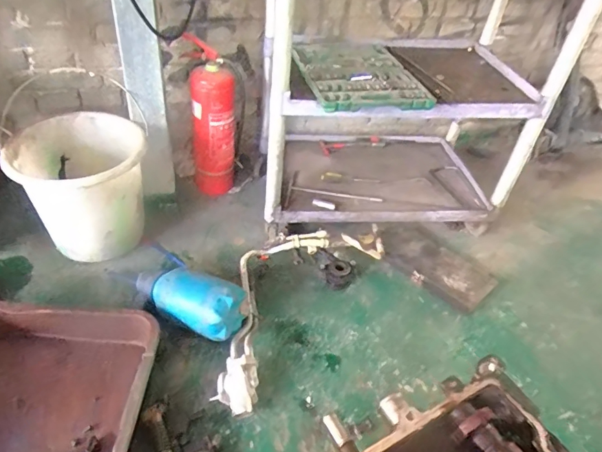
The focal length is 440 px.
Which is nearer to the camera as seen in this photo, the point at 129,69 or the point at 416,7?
the point at 129,69

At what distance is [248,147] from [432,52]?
26.11 inches

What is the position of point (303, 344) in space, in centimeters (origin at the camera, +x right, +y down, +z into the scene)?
(0.5, 28.3, 105.5)

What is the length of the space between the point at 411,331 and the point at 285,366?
333 mm

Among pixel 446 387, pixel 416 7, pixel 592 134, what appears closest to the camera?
pixel 446 387

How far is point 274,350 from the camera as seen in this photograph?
3.382ft

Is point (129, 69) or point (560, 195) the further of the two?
point (560, 195)

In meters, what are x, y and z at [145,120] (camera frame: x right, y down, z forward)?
(-0.423, -0.285, 1.172)

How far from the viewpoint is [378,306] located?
1.163m

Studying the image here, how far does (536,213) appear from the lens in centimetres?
146.0

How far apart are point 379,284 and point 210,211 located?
0.564 metres

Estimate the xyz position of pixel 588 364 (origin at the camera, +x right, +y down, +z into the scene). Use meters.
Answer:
(0.679, 0.329, 1.085)

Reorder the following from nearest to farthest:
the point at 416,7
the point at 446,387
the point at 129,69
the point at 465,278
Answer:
the point at 446,387, the point at 129,69, the point at 465,278, the point at 416,7

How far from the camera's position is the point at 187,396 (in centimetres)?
91.0

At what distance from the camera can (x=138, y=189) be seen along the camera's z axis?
43.87 inches

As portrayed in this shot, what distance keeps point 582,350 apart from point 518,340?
156 mm

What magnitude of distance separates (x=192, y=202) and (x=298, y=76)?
0.528 metres

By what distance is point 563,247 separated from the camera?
1.376 meters

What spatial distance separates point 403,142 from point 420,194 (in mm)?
294

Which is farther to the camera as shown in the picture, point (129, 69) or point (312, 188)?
point (312, 188)

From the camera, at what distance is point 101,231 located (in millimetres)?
1126

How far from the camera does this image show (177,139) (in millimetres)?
1442

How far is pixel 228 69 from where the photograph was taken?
1.269 metres
